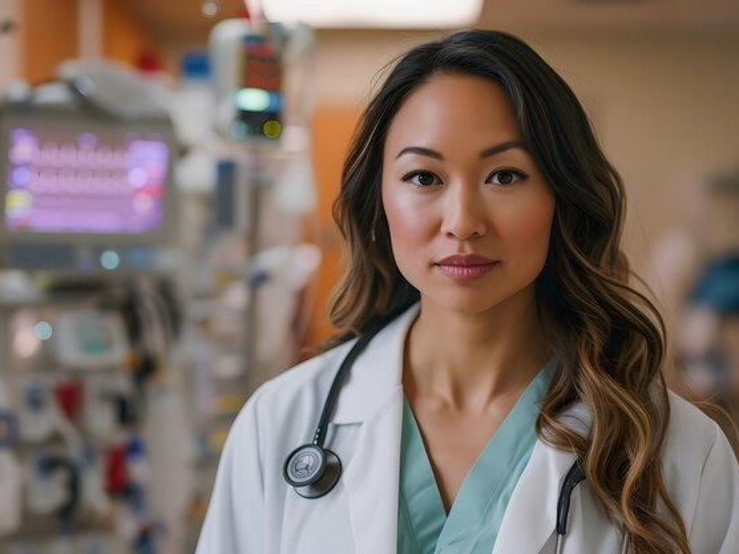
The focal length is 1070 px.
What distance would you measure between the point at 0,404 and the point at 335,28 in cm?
469

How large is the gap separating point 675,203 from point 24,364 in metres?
5.00

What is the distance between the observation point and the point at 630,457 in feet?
4.08

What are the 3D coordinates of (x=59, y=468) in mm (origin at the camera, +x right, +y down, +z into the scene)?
(-908, 560, 3148)

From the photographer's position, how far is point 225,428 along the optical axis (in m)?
4.13

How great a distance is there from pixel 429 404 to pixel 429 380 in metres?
0.04

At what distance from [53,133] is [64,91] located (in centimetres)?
15

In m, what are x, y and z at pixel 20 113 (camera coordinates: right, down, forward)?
(-0.97, -0.45, 2.99)

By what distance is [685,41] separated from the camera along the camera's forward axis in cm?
707

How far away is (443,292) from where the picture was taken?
1226 millimetres

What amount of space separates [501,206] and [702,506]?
0.43 metres

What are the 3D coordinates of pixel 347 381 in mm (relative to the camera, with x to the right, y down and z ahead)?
(-29, 137, 1402)

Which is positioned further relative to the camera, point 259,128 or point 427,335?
point 259,128

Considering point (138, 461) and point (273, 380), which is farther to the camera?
point (138, 461)

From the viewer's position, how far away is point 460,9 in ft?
15.7

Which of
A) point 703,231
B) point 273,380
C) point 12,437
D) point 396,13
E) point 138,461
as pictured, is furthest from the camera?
point 703,231

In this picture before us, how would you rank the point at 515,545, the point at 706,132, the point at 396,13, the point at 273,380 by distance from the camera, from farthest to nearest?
1. the point at 706,132
2. the point at 396,13
3. the point at 273,380
4. the point at 515,545

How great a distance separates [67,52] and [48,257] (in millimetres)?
1603

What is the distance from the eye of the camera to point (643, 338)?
52.2 inches

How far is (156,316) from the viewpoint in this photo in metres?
3.56

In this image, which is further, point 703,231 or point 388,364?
point 703,231

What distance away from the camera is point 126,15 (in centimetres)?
534

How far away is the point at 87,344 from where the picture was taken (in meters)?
3.20
